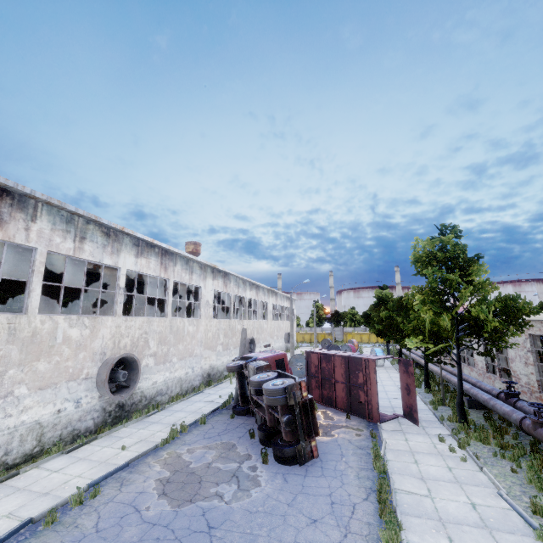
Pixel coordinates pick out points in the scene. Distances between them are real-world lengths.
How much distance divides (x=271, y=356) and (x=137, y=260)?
9689 millimetres

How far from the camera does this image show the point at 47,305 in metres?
27.9

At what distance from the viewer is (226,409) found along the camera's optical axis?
16.1 meters

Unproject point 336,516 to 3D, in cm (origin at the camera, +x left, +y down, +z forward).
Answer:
(-170, 641, 711)

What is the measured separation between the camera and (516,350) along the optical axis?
54.5 feet

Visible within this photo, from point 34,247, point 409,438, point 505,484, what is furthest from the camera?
point 409,438

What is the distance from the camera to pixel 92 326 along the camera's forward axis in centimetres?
1284

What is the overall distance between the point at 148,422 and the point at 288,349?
37070mm

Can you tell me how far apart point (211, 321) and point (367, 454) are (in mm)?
16031

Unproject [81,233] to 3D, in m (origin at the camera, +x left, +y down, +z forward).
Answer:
(8.84, -1.76, 12.66)

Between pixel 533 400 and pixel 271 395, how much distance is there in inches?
626

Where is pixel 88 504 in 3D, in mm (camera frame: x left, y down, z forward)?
(5167, 6581, 7672)

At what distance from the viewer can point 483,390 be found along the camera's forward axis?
52.6 feet

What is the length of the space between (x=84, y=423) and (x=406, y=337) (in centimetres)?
1942

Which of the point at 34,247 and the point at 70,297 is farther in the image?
the point at 70,297

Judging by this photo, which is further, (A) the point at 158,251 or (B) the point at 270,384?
(A) the point at 158,251

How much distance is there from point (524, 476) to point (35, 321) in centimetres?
1780

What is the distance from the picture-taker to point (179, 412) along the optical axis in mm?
15562

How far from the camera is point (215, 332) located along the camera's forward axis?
2397 cm

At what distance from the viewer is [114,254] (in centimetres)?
1435

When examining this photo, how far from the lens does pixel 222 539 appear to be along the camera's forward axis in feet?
21.0

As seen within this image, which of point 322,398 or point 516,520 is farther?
point 322,398

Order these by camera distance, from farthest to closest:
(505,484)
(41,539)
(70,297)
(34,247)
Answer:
(70,297), (34,247), (505,484), (41,539)
